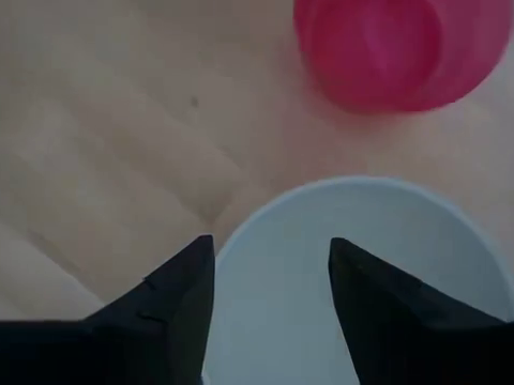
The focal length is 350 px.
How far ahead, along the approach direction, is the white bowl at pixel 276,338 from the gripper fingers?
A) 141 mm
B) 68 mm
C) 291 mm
B
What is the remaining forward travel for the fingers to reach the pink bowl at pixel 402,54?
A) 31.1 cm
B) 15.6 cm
B
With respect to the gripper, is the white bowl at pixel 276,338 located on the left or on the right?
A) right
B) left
A
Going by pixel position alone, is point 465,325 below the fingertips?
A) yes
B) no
A
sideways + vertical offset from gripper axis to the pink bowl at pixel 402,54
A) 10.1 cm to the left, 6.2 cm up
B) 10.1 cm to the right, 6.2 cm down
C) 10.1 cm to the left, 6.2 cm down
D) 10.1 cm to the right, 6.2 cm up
D
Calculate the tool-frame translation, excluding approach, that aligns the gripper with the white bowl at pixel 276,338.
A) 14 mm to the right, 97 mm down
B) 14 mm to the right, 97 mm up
A
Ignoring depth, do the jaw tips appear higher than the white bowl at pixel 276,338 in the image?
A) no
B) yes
B
